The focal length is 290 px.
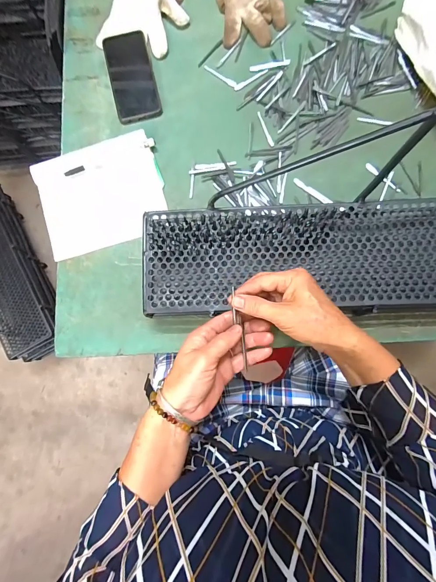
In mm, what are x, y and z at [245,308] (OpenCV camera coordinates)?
(30, 19, 319)

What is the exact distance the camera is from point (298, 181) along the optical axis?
1.575ft

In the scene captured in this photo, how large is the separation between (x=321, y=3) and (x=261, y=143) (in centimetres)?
28.6

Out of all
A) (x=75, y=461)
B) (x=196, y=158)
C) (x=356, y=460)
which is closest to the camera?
(x=356, y=460)

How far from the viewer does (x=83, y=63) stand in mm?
527

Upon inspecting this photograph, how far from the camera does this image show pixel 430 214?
15.52 inches

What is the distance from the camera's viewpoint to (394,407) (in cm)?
28.9

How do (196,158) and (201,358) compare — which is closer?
(201,358)

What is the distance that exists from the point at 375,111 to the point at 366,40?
0.448 feet

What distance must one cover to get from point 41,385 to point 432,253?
1.195m

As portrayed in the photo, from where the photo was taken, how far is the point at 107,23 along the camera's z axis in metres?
0.532

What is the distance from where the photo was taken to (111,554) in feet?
0.914

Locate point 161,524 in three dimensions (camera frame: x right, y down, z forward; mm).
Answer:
(-48, 196, 247)

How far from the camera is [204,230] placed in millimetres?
404

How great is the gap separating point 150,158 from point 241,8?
326 millimetres

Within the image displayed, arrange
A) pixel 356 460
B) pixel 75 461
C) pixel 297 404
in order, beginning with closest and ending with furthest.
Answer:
pixel 356 460 → pixel 297 404 → pixel 75 461

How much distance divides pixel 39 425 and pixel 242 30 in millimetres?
1279

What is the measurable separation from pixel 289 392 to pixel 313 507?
21.6 cm

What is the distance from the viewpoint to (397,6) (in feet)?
1.702

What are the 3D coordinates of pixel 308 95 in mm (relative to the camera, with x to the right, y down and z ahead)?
(154, -333, 500)

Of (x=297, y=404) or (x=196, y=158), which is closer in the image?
(x=297, y=404)

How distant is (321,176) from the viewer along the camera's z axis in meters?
0.487

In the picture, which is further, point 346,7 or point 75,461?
point 75,461
